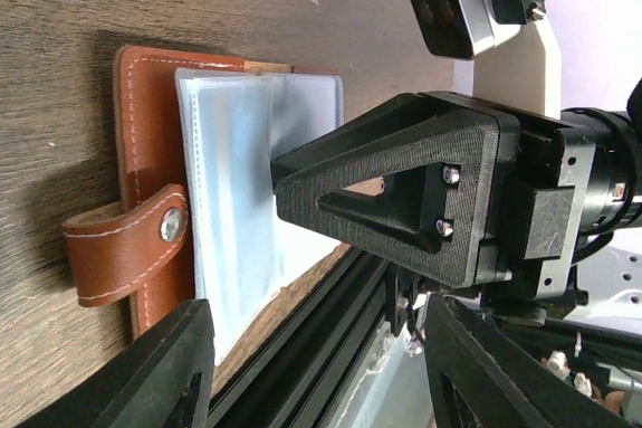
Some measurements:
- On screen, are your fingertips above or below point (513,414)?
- The fingertips appear above point (513,414) in the photo.
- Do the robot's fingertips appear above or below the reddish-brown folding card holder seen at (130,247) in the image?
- The robot's fingertips appear below the reddish-brown folding card holder seen at (130,247) in the image.
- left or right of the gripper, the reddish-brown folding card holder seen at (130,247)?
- Should be left.
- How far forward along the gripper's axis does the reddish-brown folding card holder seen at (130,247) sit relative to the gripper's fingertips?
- Still 1.9 centimeters.
